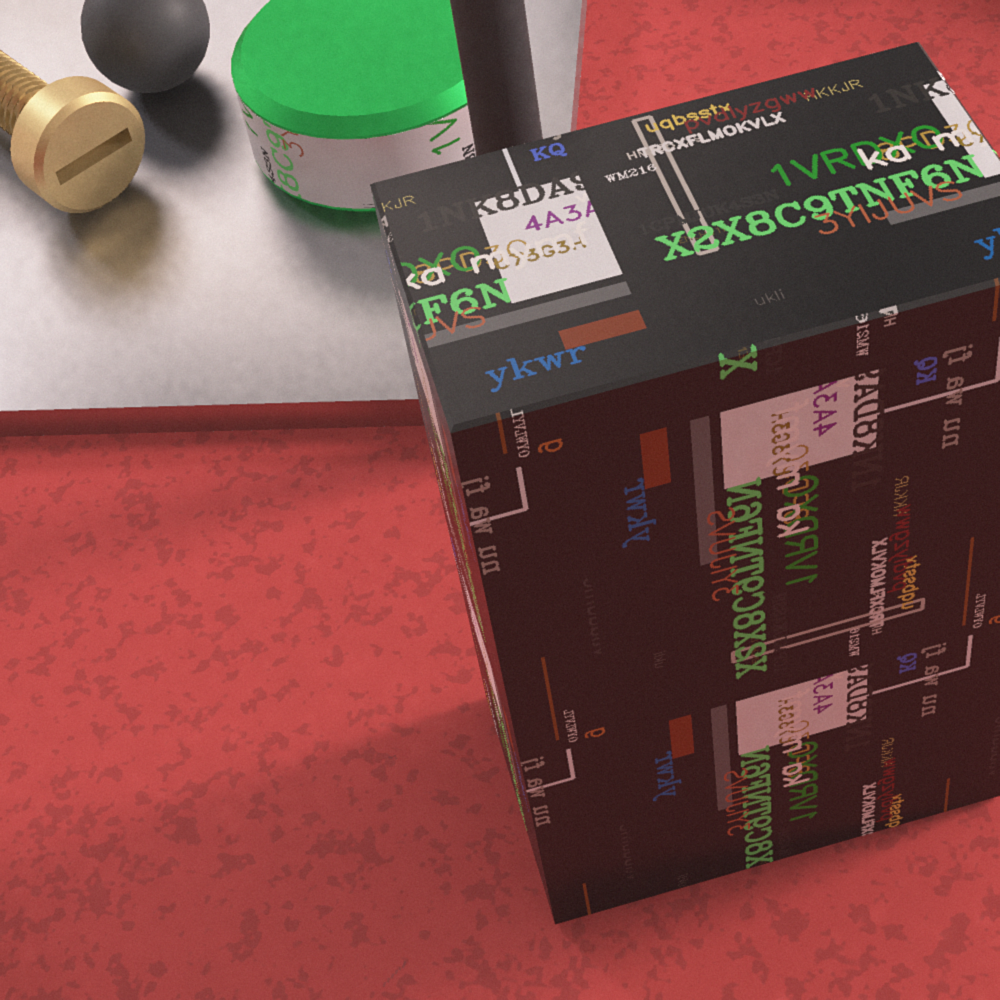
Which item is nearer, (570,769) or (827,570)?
(827,570)

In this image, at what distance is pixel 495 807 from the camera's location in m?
0.43

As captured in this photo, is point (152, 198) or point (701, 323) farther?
point (152, 198)

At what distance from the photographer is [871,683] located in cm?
36.6

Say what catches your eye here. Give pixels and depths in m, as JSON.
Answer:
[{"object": "box", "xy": [721, 466], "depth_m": 0.309}]

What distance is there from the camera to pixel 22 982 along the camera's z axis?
1.352ft

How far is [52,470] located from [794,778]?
23.1 cm

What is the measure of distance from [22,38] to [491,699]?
0.33m

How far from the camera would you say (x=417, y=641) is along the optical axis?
45.9 centimetres

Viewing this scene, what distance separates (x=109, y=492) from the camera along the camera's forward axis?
1.655 feet

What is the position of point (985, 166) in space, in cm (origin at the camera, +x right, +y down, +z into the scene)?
(8.0, -5.5, 31.1)

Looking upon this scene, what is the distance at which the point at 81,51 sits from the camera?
62.2cm

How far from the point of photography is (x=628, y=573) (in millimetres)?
323

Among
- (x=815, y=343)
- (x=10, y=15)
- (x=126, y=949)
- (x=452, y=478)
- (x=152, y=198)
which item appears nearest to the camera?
(x=815, y=343)

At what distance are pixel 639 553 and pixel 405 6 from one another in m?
0.28

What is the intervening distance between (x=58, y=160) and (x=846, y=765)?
0.29 m

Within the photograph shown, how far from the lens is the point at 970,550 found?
0.34 m

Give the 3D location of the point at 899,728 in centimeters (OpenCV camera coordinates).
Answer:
(8.0, 4.6, 38.1)
